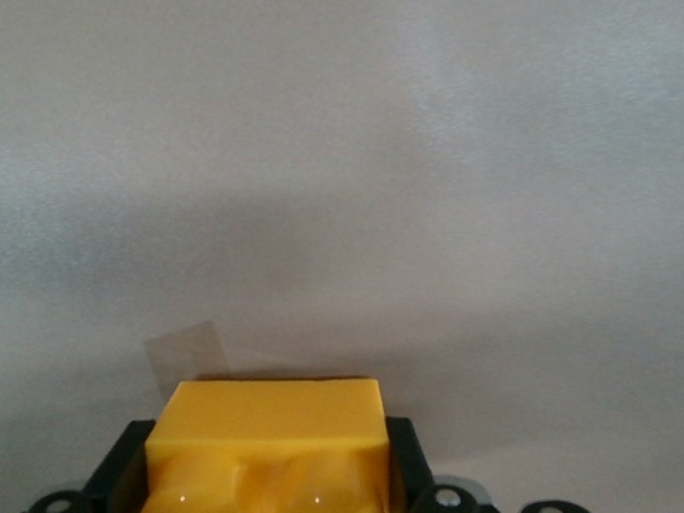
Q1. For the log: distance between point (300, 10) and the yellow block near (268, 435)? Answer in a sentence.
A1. I get 4.8 inches.

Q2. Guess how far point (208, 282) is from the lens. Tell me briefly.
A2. About 6.8 inches from the camera.

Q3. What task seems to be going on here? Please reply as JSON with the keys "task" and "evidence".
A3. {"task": "unclear", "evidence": "Only a mostly bare grey surface and a yellow object with black parts beside it at the bottom edge are visible, so no specific action can be made out"}

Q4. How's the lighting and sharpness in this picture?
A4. Dim, soft lighting; slightly grainy and soft

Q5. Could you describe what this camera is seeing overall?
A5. The view is mostly a plain, greyish surface with a soft sheen and some faint shadows. At the bottom edge there is a yellow, block-like object with black parts on either side that have round metal fasteners. A small tan, tape-like patch lies on the surface just behind the yellow object.

